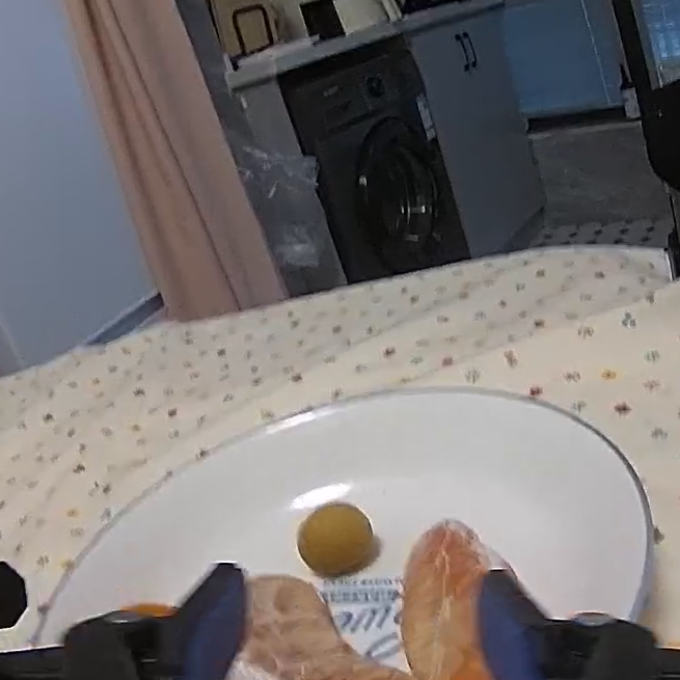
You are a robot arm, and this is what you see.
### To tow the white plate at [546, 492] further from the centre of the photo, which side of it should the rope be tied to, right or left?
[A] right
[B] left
A

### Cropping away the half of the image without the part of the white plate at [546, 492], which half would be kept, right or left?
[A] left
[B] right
B

